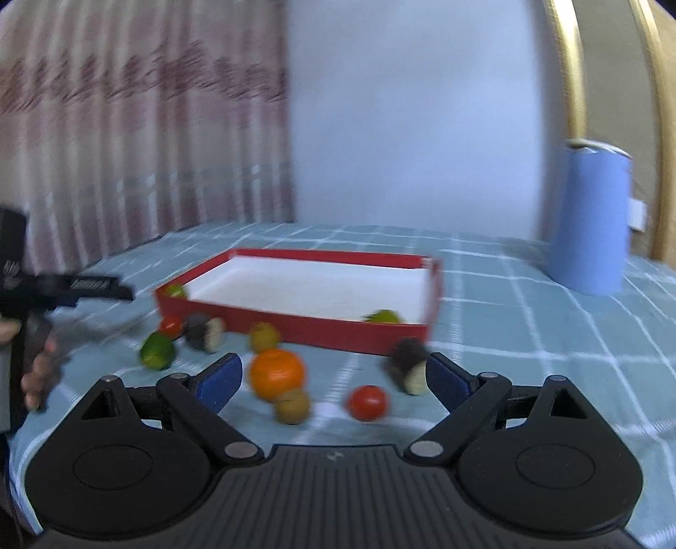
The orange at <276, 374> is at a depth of 22 cm.
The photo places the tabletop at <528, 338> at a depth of 28 cm.
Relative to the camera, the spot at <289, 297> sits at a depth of 39 cm.
